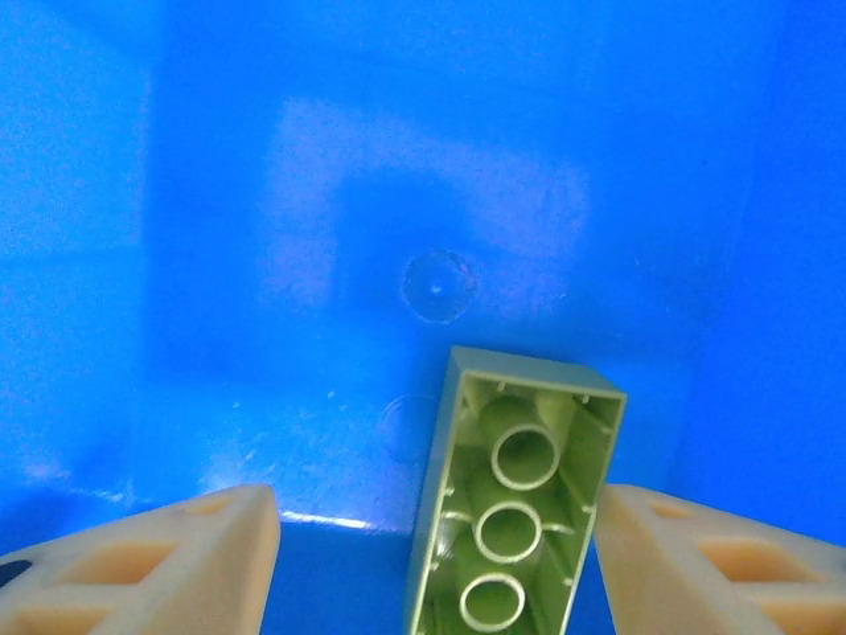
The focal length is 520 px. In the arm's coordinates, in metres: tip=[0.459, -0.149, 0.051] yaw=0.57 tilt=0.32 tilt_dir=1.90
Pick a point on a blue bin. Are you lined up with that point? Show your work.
Blue bin: at (238, 265)
Where the gripper would land: (433, 492)
Offset right in the picture ≈ -0.040 m
Offset up in the picture ≈ 0.043 m
Picture right, in the arm's axes = (cos(yaw), sin(yaw)) = (cos(0.57), sin(0.57)) = (0.842, 0.540)
Picture up, in the arm's axes = (-sin(yaw), cos(yaw)) = (-0.540, 0.842)
Move = offset right × picture right + offset up × picture up = -0.040 × (0.842, 0.540) + 0.043 × (-0.540, 0.842) = (-0.057, 0.015) m
Goal = tip + move = (0.459, -0.149) + (-0.057, 0.015) = (0.402, -0.134) m
Distance to move = √((-0.057)² + 0.015²) = 0.059 m
Lined up (within 0.02 m)? 0.059 ≥ 0.02, so no
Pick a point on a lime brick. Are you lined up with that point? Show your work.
Lime brick: at (518, 509)
Where the gripper would land: (433, 492)
Offset right in the picture ≈ 0.017 m
Offset up in the picture ≈ -0.004 m
Picture right, in the arm's axes = (cos(yaw), sin(yaw)) = (cos(0.57), sin(0.57)) = (0.842, 0.540)
Picture up, in the arm's axes = (-sin(yaw), cos(yaw)) = (-0.540, 0.842)
Move = offset right × picture right + offset up × picture up = 0.017 × (0.842, 0.540) + (-0.004) × (-0.540, 0.842) = (0.016, 0.006) m
Goal = tip + move = (0.459, -0.149) + (0.016, 0.006) = (0.475, -0.143) m
Distance to move = √(0.016² + 0.006²) = 0.017 m
Lined up (within 0.02 m)? 0.017 < 0.02, so yes
